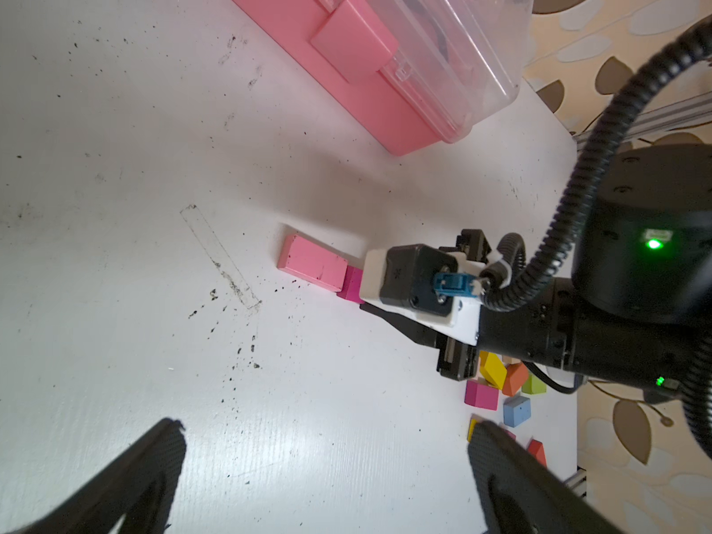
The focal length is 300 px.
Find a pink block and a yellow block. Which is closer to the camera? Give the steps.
Pink block: pixel (313, 264), depth ≈ 25.1 cm
Yellow block: pixel (491, 368), depth ≈ 41.3 cm
Comparison: 25.1 < 41.3
Closer: pink block
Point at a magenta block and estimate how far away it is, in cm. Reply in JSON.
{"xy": [483, 395], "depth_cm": 39.6}
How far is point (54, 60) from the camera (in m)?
0.172
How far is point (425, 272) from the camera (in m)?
0.169
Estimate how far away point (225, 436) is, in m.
0.218
